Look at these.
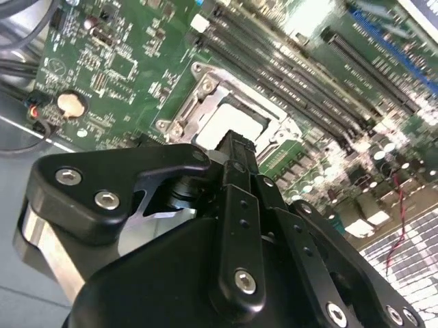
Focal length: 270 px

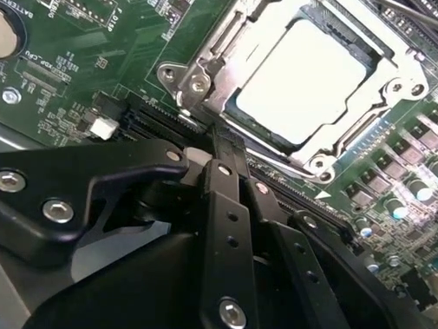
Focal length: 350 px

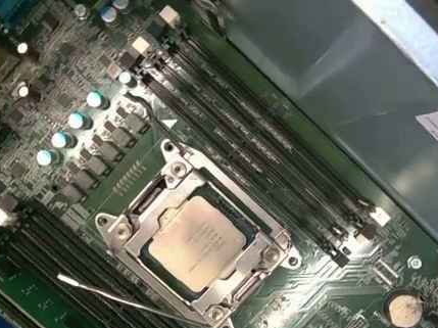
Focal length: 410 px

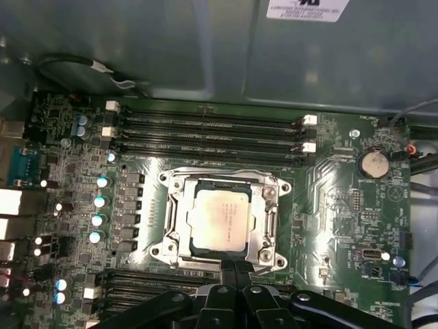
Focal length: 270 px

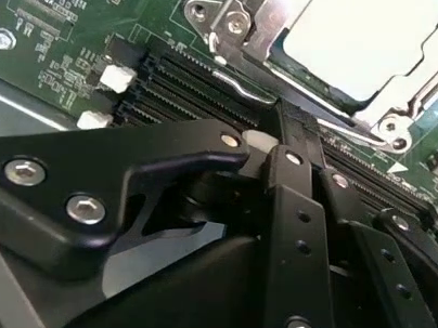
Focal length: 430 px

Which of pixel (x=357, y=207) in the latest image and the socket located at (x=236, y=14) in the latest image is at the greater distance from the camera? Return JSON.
{"result": "socket located at (x=236, y=14) in the latest image"}
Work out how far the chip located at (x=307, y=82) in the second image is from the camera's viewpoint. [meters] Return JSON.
{"result_m": 0.145}
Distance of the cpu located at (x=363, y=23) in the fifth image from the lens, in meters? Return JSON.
{"result_m": 0.136}
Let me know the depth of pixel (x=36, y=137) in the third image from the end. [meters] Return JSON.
{"result_m": 0.230}
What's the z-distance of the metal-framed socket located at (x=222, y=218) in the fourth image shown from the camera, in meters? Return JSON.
{"result_m": 0.201}
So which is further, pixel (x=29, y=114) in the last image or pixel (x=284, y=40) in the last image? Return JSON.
{"result": "pixel (x=29, y=114) in the last image"}
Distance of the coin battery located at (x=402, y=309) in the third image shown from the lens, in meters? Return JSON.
{"result_m": 0.221}
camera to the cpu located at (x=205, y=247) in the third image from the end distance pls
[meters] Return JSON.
{"result_m": 0.221}
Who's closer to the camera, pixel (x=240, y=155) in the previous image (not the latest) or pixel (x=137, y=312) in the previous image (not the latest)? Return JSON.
{"result": "pixel (x=137, y=312) in the previous image (not the latest)"}
